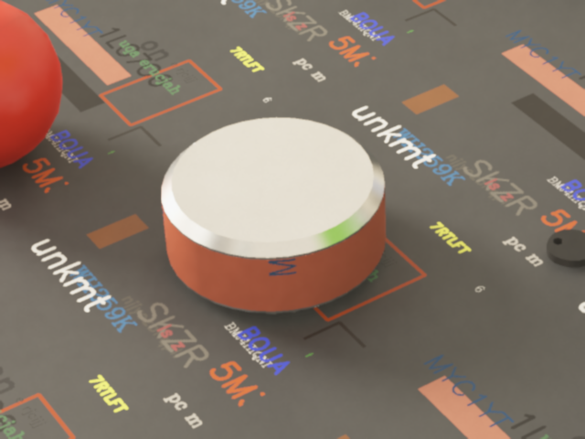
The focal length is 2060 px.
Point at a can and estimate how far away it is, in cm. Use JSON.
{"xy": [274, 215], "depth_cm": 76.4}
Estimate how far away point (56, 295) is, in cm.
78.8
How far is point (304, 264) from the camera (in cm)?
75.6
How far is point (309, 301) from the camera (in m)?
0.77
